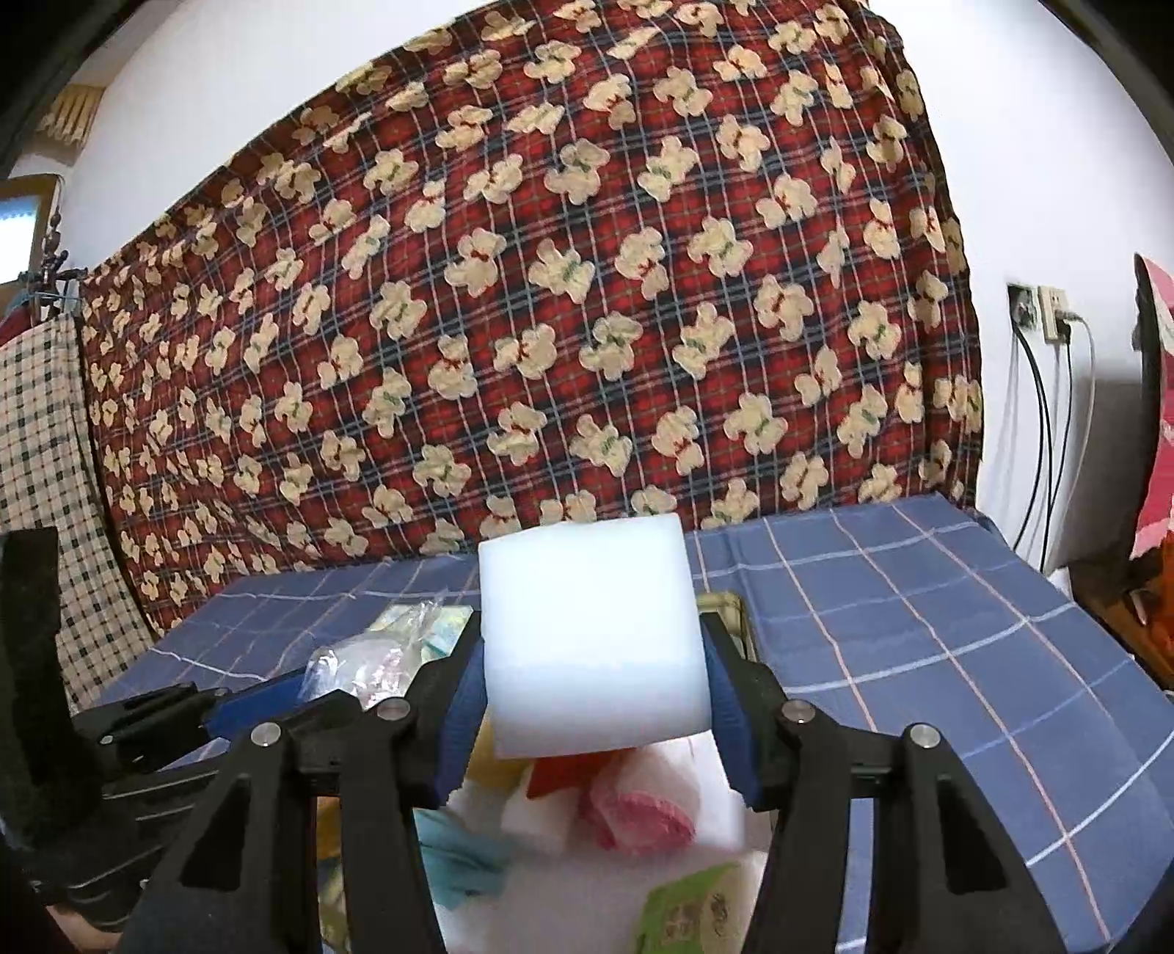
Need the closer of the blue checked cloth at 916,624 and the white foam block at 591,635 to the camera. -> white foam block
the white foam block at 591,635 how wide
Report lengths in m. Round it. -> 0.05
